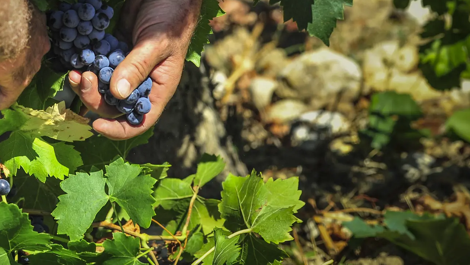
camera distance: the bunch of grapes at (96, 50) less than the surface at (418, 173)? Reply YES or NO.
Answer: YES
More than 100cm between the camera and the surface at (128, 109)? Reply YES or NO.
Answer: NO
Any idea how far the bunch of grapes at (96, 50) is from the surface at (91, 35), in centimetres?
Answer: 1.5cm
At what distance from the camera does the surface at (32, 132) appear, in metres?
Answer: 0.749m
